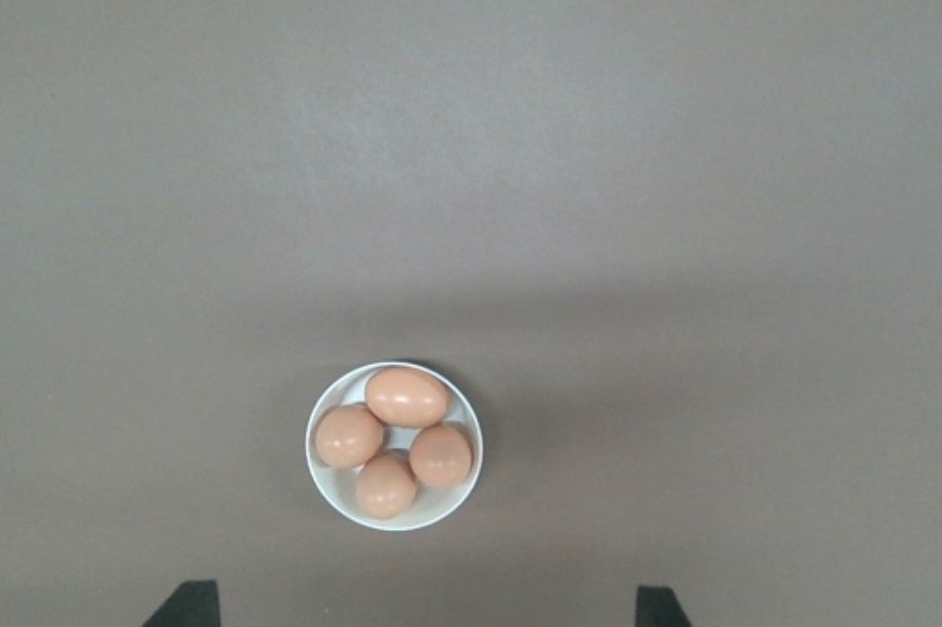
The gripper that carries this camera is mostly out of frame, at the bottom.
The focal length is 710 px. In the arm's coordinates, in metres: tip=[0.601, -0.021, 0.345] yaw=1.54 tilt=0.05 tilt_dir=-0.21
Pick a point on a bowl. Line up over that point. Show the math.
Bowl: pixel (434, 505)
Going straight down, the gripper lands at: (465, 349)
Gap right in the picture ≈ -0.023 m
Gap up in the picture ≈ -0.102 m
Picture right, in the arm's axes = (cos(yaw), sin(yaw)) = (cos(1.54), sin(1.54)) = (0.031, 1.000)
Picture up, in the arm's axes = (-sin(yaw), cos(yaw)) = (-1.000, 0.031)
Move = gap right × picture right + gap up × picture up = -0.023 × (0.031, 1.000) + (-0.102) × (-1.000, 0.031) = (0.101, -0.026) m
Target = tip + move = (0.601, -0.021) + (0.101, -0.026) = (0.702, -0.047) m
Distance to move = √(0.101² + (-0.026)²) = 0.104 m
Lined up already (within 0.02 m)? 0.104 ≥ 0.02, so no
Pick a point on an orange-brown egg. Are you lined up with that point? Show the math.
Orange-brown egg: pixel (438, 456)
Going straight down, the gripper lands at: (465, 349)
Gap right in the picture ≈ -0.019 m
Gap up in the picture ≈ -0.064 m
Picture right, in the arm's axes = (cos(yaw), sin(yaw)) = (cos(1.54), sin(1.54)) = (0.031, 1.000)
Picture up, in the arm's axes = (-sin(yaw), cos(yaw)) = (-1.000, 0.031)
Move = gap right × picture right + gap up × picture up = -0.019 × (0.031, 1.000) + (-0.064) × (-1.000, 0.031) = (0.063, -0.021) m
Target = tip + move = (0.601, -0.021) + (0.063, -0.021) = (0.664, -0.042) m
Distance to move = √(0.063² + (-0.021)²) = 0.066 m
Lined up (within 0.02 m)? 0.066 ≥ 0.02, so no
